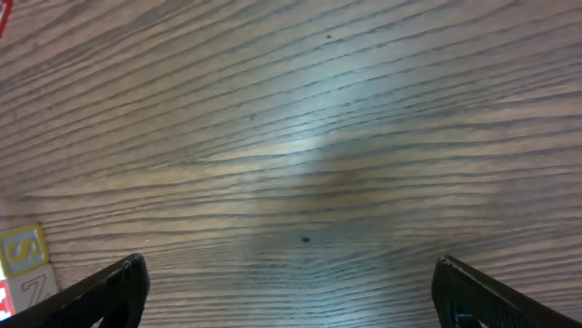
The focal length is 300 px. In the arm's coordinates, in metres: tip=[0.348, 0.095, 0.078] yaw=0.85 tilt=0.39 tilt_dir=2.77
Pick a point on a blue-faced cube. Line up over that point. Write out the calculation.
Blue-faced cube: pixel (23, 245)
Where the gripper would land: (308, 211)
Offset right in the image ≈ -0.192 m
Offset up in the image ≈ -0.030 m
Image right, in the arm's axes = (cos(yaw), sin(yaw)) = (cos(0.85), sin(0.85)) = (0.660, 0.751)
Image up, in the arm's axes = (-sin(yaw), cos(yaw)) = (-0.751, 0.660)
Move = offset right × image right + offset up × image up = -0.192 × (0.660, 0.751) + (-0.030) × (-0.751, 0.660) = (-0.104, -0.164) m
New position = tip + move = (0.348, 0.095) + (-0.104, -0.164) = (0.244, -0.069) m
Length of the move = √((-0.104)² + (-0.164)²) = 0.194 m
Lined up before the move (within 0.02 m)? 0.194 ≥ 0.02, so no
